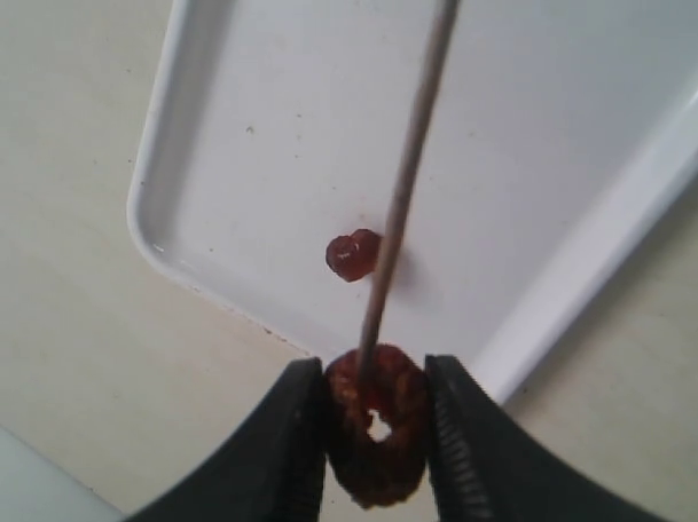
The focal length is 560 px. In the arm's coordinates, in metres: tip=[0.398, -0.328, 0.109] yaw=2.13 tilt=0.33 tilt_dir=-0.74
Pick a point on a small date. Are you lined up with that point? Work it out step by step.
Small date: at (352, 255)
Where the gripper would land: (372, 399)
Offset right in the picture: about -0.041 m
Offset up in the picture: about -0.019 m (as if seen from straight overhead; perspective puts the point's pixel above the landing spot)
Picture right, in the arm's axes = (cos(yaw), sin(yaw)) = (cos(2.13), sin(2.13)) = (-0.531, 0.848)
Picture up, in the arm's axes = (-sin(yaw), cos(yaw)) = (-0.848, -0.531)
Move = offset right * picture right + offset up * picture up = -0.041 * (-0.531, 0.848) + (-0.019) * (-0.848, -0.531) = (0.038, -0.025) m
Target = tip + move = (0.398, -0.328) + (0.038, -0.025) = (0.436, -0.353) m
Distance to move = sqrt(0.038^2 + (-0.025)^2) = 0.045 m
Lined up (within 0.02 m)? 0.045 >= 0.02, so no
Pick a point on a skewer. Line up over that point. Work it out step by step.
Skewer: at (409, 172)
Where the gripper would land: (372, 399)
Offset right in the picture: about -0.022 m (as if seen from straight overhead; perspective puts the point's pixel right of the landing spot)
Offset up in the picture: about 0.012 m
Picture right, in the arm's axes = (cos(yaw), sin(yaw)) = (cos(2.13), sin(2.13)) = (-0.531, 0.848)
Picture up, in the arm's axes = (-sin(yaw), cos(yaw)) = (-0.848, -0.531)
Move = offset right * picture right + offset up * picture up = -0.022 * (-0.531, 0.848) + 0.012 * (-0.848, -0.531) = (0.002, -0.025) m
Target = tip + move = (0.398, -0.328) + (0.002, -0.025) = (0.400, -0.353) m
Distance to move = sqrt(0.002^2 + (-0.025)^2) = 0.025 m
Lined up before the move (within 0.02 m)? 0.025 >= 0.02, so no
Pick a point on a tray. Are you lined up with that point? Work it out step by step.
Tray: at (539, 137)
Where the gripper would land: (372, 399)
Offset right in the picture: about 0.024 m
Offset up in the picture: about 0.029 m
Picture right, in the arm's axes = (cos(yaw), sin(yaw)) = (cos(2.13), sin(2.13)) = (-0.531, 0.848)
Picture up, in the arm's axes = (-sin(yaw), cos(yaw)) = (-0.848, -0.531)
Move = offset right * picture right + offset up * picture up = 0.024 * (-0.531, 0.848) + 0.029 * (-0.848, -0.531) = (-0.037, 0.005) m
Target = tip + move = (0.398, -0.328) + (-0.037, 0.005) = (0.361, -0.323) m
Distance to move = sqrt((-0.037)^2 + 0.005^2) = 0.037 m
Lined up (within 0.02 m)? 0.037 >= 0.02, so no
